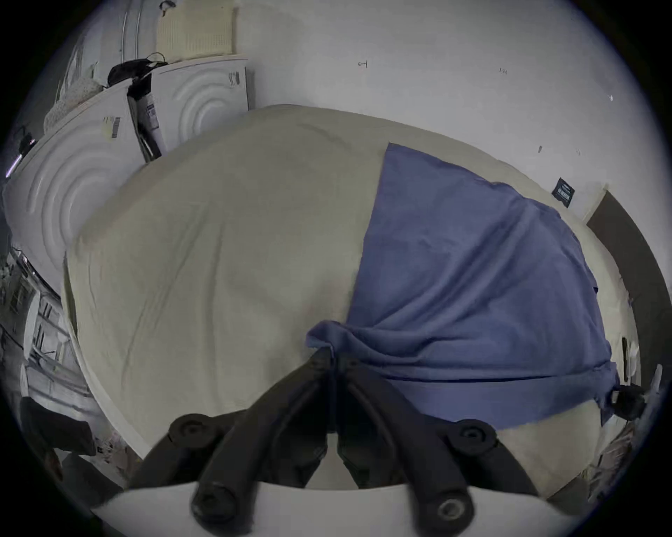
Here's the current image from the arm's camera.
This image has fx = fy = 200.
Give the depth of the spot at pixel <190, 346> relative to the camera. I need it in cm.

Approx. 12.5 centimeters.

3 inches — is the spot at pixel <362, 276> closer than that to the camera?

No.

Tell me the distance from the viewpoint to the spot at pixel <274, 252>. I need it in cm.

Approx. 18.4 centimeters.

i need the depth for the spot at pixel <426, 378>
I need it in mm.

Approx. 127 millimeters.

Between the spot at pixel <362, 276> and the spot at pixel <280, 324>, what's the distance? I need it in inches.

Approx. 3.2 inches.

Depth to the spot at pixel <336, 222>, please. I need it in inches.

Approx. 8.4 inches.

